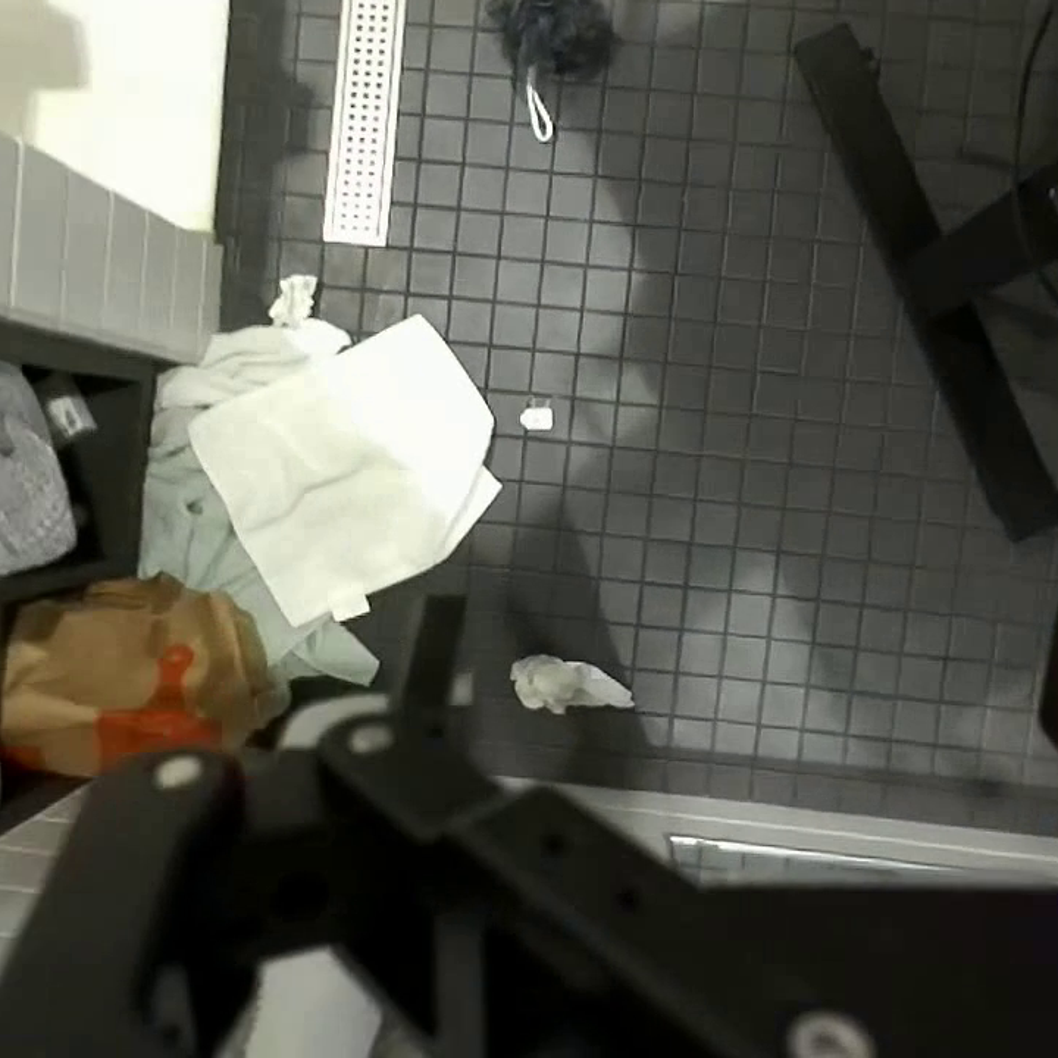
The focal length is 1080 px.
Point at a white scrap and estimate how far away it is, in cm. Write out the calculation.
Position in the image: (553, 681)
Endpoints: (513, 684), (622, 684)
Span in pixels = 622 − 513 = 109 px
Physical span ≈ 13.5 cm
Depth = focal length × physical span / span in pixels = 1080 × 13.5 / 109 = 133.8 cm
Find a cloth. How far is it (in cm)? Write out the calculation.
Position in the image: (344, 450)
Endpoints: (237, 535), (488, 410)
Span in pixels = √((488 − 237)² + (535 − 410)²) = 280 px
Physical span ≈ 32.5 cm
Depth = focal length × physical span / span in pixels = 1080 × 32.5 / 280 = 125.4 cm
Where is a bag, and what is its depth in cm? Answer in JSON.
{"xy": [134, 678], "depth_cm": 103.3}
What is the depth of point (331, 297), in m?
1.27
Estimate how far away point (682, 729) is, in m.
1.36
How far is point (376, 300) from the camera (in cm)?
128.1
